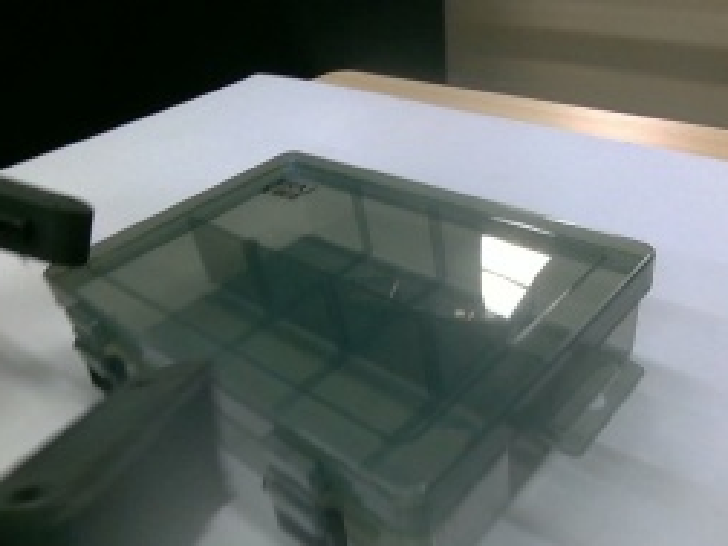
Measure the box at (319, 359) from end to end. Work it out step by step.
Real size ≈ 21.4 cm
Edge pixels: (51, 289), (599, 433)
Size in pixels = sqrt((599 - 51)^2 + (433 - 289)^2) = 567 px
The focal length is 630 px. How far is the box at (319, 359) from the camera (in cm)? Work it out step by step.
Depth = focal length * real size / size in pixels = 630 * 21.4 / 567 = 23.8 cm
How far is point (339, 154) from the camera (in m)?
0.43
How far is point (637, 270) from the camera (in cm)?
20.4
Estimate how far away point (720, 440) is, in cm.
20.6
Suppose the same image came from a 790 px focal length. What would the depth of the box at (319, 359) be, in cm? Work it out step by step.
Depth = focal length * real size / size in pixels = 790 * 21.4 / 567 = 29.8 cm
